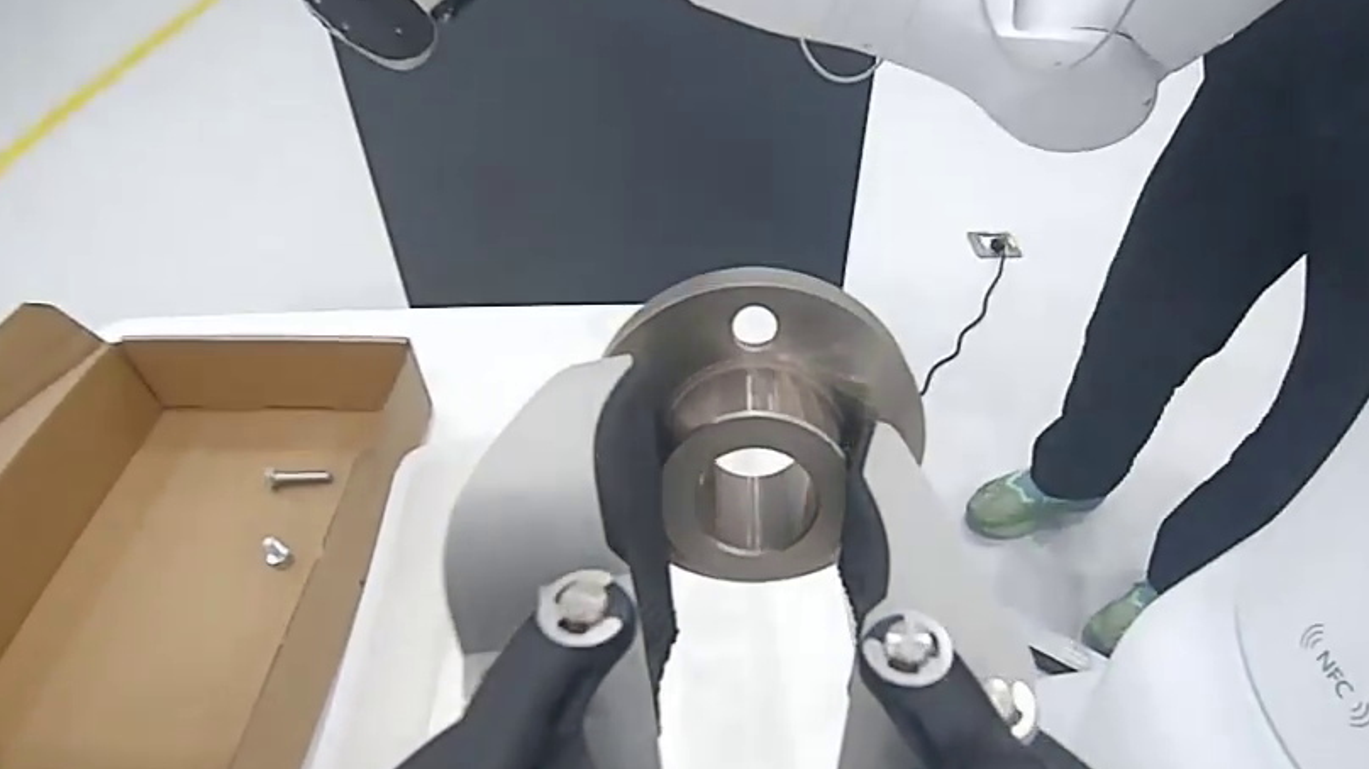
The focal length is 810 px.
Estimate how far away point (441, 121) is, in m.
1.135
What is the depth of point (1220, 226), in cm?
94.2
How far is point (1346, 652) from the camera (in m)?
0.270
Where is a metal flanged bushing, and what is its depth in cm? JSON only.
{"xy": [768, 371], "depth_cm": 13.2}
